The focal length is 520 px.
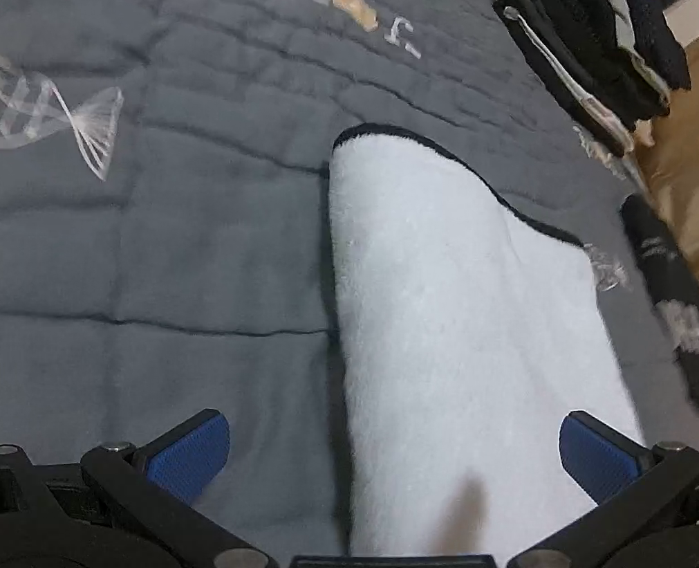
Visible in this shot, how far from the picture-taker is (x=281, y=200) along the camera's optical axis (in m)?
0.263

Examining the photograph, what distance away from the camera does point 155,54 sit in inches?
10.00

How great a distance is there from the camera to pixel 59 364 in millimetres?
152

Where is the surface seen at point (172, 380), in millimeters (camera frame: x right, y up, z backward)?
(-65, -34, -178)

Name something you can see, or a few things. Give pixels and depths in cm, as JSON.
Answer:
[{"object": "grey quilt", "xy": [34, 260], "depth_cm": 16.2}]

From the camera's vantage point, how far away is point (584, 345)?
0.297m

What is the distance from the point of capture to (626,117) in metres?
0.870

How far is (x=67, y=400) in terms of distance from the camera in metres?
0.148

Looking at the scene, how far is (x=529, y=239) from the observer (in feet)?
1.035

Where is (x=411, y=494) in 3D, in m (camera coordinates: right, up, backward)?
(0.020, -0.071, -0.164)

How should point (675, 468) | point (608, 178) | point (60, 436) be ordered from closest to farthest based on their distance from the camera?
1. point (675, 468)
2. point (60, 436)
3. point (608, 178)

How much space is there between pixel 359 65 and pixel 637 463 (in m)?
0.382

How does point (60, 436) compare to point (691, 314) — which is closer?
point (60, 436)

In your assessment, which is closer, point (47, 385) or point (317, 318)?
point (47, 385)

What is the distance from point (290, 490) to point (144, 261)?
0.344ft

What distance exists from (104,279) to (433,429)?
13.3 cm

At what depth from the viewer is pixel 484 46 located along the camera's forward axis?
663 mm
